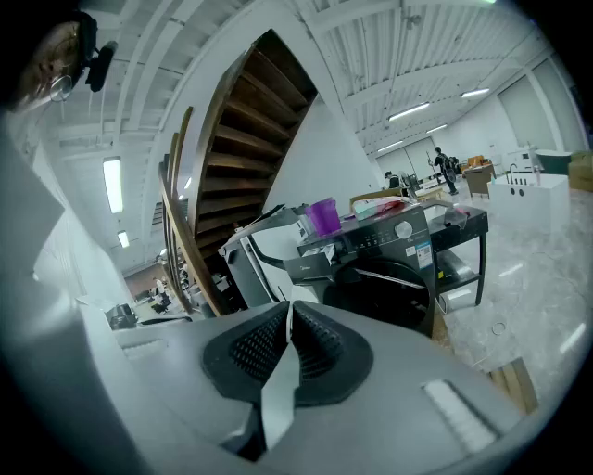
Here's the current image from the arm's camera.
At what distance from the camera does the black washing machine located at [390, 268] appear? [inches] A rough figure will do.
19 inches

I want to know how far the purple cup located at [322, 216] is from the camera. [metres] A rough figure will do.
0.68 metres

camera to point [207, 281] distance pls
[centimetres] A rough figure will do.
144 centimetres

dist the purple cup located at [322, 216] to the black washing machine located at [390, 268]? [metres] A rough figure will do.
0.39 metres

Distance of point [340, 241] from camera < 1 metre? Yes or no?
yes

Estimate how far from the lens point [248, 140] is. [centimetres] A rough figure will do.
132 centimetres

